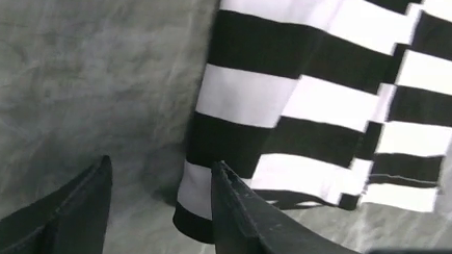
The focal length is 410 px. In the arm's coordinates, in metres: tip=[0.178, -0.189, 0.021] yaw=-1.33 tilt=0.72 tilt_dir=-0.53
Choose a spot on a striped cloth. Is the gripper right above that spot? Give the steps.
Striped cloth: at (361, 19)
Spot straight below the gripper: (144, 155)
Error right in the image ≈ 0.099 m
Error up in the image ≈ 0.048 m
Image right, in the arm's axes = (cos(yaw), sin(yaw)) = (cos(-1.33), sin(-1.33)) = (0.238, -0.971)
Image up, in the arm's axes = (-sin(yaw), cos(yaw)) = (0.971, 0.238)
Move = error right · image right + error up · image up = 0.099 · (0.238, -0.971) + 0.048 · (0.971, 0.238) = (0.070, -0.085) m
New position = tip + move = (0.178, -0.189) + (0.070, -0.085) = (0.248, -0.274) m
Length of the move = √(0.070² + (-0.085)²) = 0.110 m
Lined up (within 0.02 m)? 0.110 ≥ 0.02, so no
